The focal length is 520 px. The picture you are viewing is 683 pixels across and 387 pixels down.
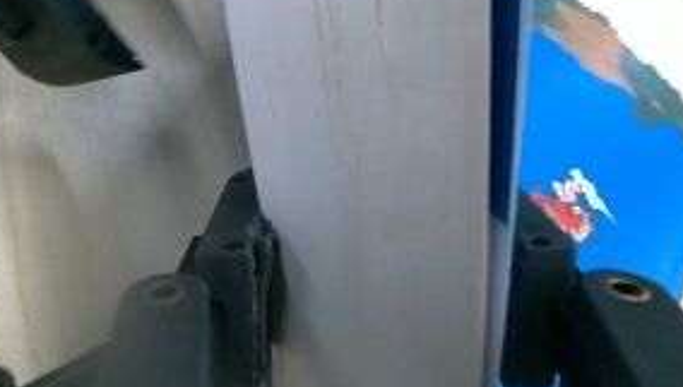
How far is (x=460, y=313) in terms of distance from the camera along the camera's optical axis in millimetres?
75

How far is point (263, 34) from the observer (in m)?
0.073

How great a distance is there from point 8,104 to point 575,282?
13.1 centimetres

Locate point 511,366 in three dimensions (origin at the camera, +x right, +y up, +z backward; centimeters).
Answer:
(2.6, -2.7, -8.3)

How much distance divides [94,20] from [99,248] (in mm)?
54

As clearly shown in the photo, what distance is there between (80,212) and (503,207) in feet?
0.325

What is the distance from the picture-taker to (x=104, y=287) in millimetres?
119

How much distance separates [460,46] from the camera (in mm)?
66

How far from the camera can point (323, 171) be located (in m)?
0.076

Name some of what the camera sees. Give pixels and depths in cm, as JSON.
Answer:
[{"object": "white page block", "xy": [376, 128], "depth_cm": 7.1}]

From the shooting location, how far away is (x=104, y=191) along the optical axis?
0.422 ft

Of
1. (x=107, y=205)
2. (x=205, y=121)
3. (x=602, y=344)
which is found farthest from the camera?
(x=205, y=121)

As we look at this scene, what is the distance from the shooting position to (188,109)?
5.94 inches

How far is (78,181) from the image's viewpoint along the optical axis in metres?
0.126

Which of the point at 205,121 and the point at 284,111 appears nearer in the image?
the point at 284,111

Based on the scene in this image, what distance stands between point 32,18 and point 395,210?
75 mm

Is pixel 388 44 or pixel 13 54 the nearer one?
pixel 388 44

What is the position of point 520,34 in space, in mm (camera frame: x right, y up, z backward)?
(23, 21, -68)
